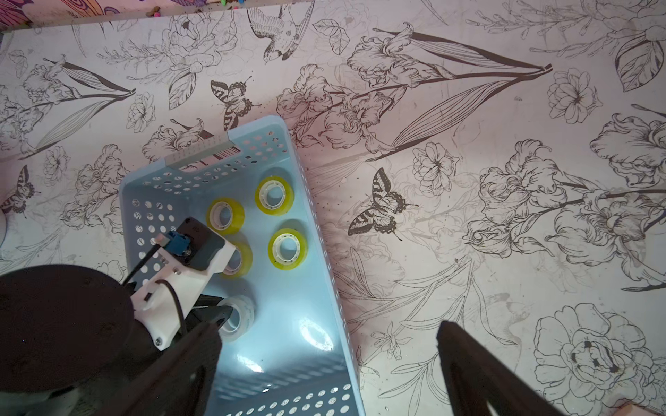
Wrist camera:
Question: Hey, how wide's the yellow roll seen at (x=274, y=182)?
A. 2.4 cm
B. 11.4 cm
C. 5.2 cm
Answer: C

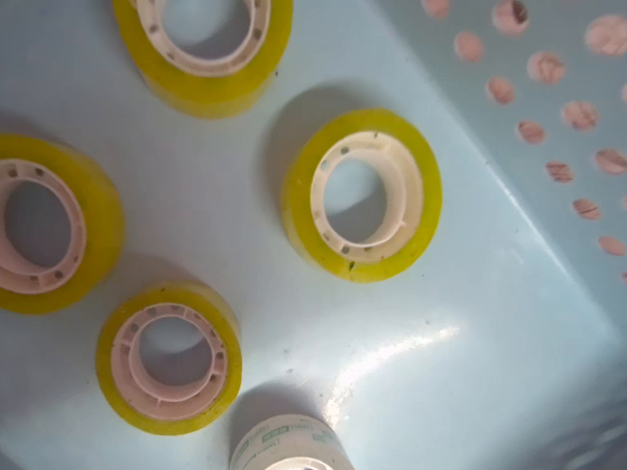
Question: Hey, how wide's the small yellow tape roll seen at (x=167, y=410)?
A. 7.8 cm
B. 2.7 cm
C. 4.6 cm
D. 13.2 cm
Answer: C

